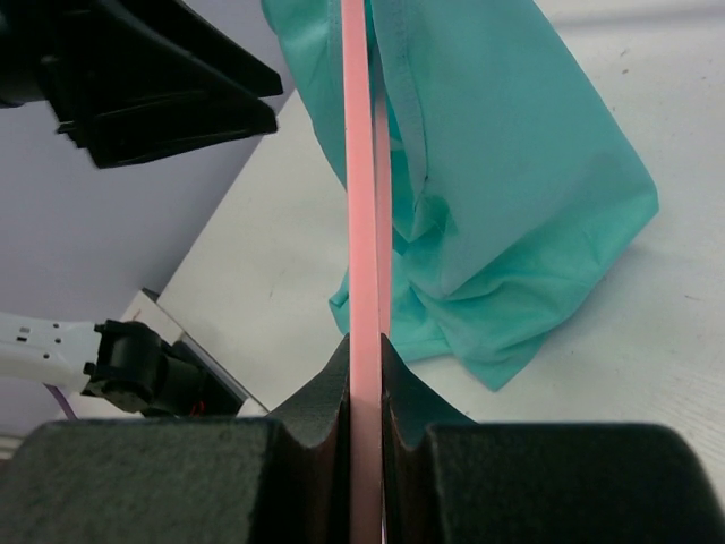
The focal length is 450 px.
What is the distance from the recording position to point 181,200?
79.4 centimetres

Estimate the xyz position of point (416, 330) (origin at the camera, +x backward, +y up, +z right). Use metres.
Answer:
(-0.431, -0.050, 0.043)

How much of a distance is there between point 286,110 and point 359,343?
79.5 cm

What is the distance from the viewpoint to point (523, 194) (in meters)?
0.280

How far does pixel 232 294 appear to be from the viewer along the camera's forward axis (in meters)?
0.652

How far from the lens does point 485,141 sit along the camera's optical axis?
248 millimetres

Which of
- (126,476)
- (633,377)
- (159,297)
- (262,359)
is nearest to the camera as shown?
(126,476)

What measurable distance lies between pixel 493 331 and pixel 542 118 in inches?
6.88

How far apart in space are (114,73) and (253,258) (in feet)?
1.564

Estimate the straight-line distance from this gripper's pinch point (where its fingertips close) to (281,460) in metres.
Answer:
0.111

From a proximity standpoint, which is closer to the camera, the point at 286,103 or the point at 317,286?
the point at 317,286

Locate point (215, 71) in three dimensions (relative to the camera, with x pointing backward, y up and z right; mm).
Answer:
(-204, 96, -72)

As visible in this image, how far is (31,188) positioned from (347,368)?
73.8 cm

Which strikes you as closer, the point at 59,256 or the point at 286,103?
the point at 59,256

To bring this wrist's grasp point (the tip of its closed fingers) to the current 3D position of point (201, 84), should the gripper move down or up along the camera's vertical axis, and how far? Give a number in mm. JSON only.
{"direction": "up", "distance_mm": 108}

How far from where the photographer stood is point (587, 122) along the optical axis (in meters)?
0.268

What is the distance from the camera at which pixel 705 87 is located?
397mm

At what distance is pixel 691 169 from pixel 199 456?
1.491 ft

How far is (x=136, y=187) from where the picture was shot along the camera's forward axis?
737 millimetres

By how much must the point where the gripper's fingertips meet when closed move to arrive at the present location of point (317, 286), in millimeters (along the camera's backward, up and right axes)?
(-411, 9, -66)

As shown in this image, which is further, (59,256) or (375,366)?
(59,256)

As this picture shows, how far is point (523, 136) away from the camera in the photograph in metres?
0.255

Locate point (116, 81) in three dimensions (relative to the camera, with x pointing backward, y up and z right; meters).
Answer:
(-0.196, 0.088, -0.114)

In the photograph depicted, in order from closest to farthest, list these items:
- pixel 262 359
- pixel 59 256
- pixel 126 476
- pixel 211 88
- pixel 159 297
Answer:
pixel 126 476, pixel 211 88, pixel 262 359, pixel 59 256, pixel 159 297

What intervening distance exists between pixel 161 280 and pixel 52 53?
26.97 inches

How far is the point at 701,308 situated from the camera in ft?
1.065

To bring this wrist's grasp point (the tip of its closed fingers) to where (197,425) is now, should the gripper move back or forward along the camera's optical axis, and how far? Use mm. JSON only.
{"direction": "back", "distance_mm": 115}
